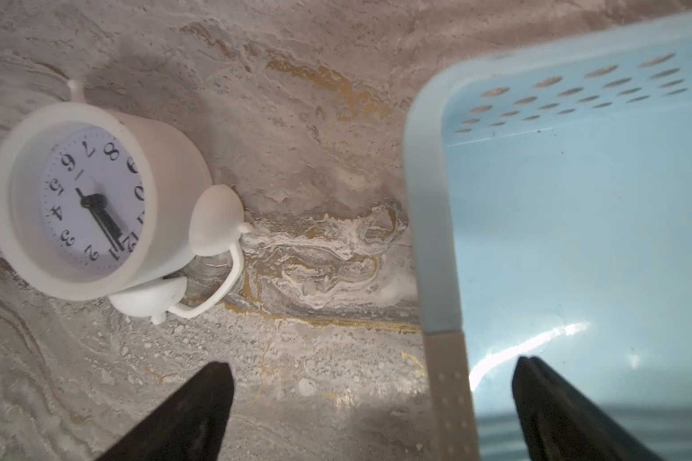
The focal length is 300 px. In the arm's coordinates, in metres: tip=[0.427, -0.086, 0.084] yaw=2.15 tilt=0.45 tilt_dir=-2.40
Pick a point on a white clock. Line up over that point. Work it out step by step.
White clock: at (108, 207)
Spot straight below the gripper: (383, 294)
Offset right in the picture ≈ -0.133 m
Offset up in the picture ≈ 0.047 m
Picture right, in the arm's axes = (cos(yaw), sin(yaw)) = (cos(2.15), sin(2.15)) = (-0.547, 0.837)
Picture up, in the arm's axes = (-sin(yaw), cos(yaw)) = (-0.837, -0.547)
Move = offset right * picture right + offset up * picture up = -0.133 * (-0.547, 0.837) + 0.047 * (-0.837, -0.547) = (0.033, -0.137) m
Goal = tip + move = (0.427, -0.086) + (0.033, -0.137) = (0.460, -0.223) m
Length of the move = sqrt(0.033^2 + (-0.137)^2) = 0.141 m
Lined up already (within 0.02 m)? 0.141 >= 0.02, so no
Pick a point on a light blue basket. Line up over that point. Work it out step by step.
Light blue basket: at (608, 157)
Spot straight below the gripper: (383, 294)
Offset right in the picture ≈ 0.112 m
Offset up in the picture ≈ 0.069 m
Picture right, in the arm's axes = (cos(yaw), sin(yaw)) = (cos(2.15), sin(2.15)) = (-0.547, 0.837)
Picture up, in the arm's axes = (-sin(yaw), cos(yaw)) = (-0.837, -0.547)
Move = offset right * picture right + offset up * picture up = 0.112 * (-0.547, 0.837) + 0.069 * (-0.837, -0.547) = (-0.119, 0.056) m
Goal = tip + move = (0.427, -0.086) + (-0.119, 0.056) = (0.308, -0.030) m
Length of the move = sqrt((-0.119)^2 + 0.056^2) = 0.132 m
Lined up already (within 0.02 m)? 0.132 >= 0.02, so no
